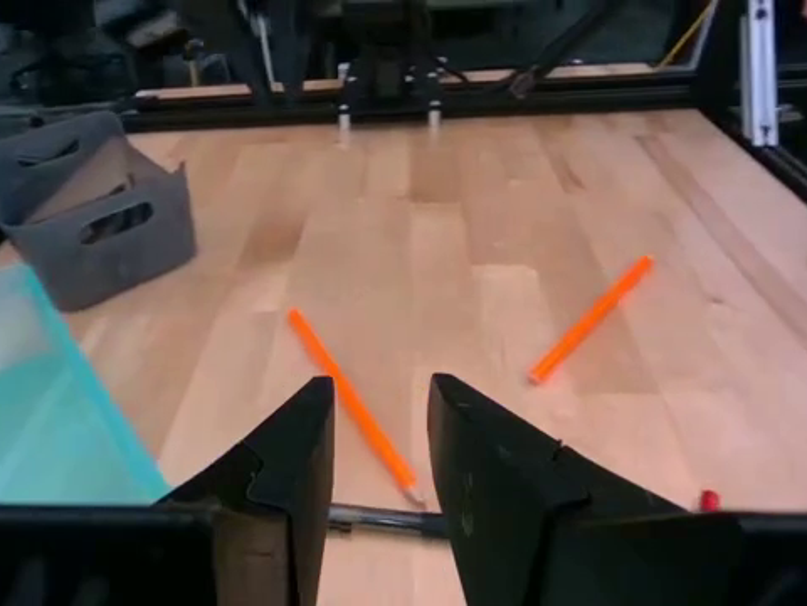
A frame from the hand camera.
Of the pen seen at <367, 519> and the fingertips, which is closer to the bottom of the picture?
The pen seen at <367, 519> is nearer the bottom of the picture than the fingertips.
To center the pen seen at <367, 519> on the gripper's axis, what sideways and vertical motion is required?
Go 0.008 m to the right and 0.131 m down.
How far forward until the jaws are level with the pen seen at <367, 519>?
Estimated 0.118 m.
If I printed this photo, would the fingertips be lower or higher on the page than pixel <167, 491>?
In the photo, the fingertips appear higher than pixel <167, 491>.
